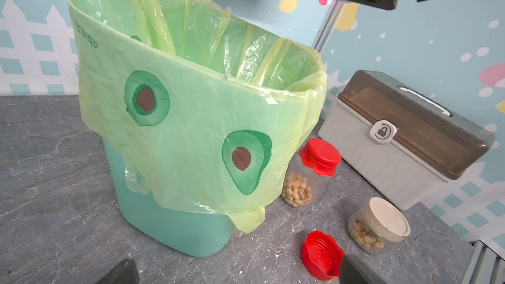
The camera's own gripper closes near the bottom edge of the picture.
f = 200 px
Fingertip proximity: the jar near [312, 165] or the green bag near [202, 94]?
The green bag is nearest.
